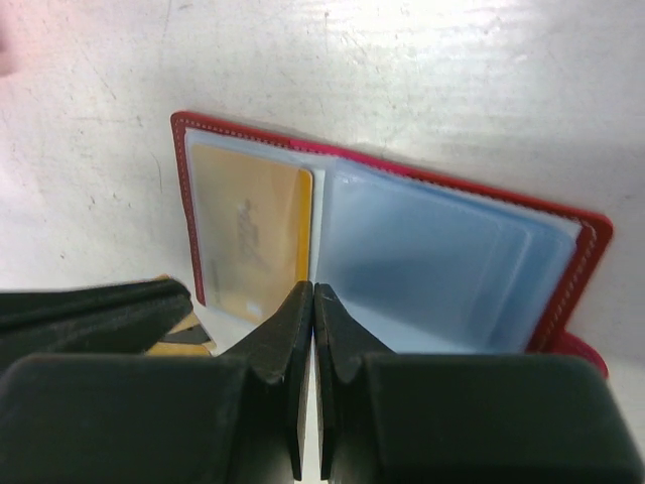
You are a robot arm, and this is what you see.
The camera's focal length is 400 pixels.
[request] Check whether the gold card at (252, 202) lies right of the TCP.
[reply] No.
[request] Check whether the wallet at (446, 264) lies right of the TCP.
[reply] Yes.
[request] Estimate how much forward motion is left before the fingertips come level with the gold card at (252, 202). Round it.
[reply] 3 centimetres.
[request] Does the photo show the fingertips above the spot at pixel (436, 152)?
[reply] No.
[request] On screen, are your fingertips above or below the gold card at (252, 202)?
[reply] Below.
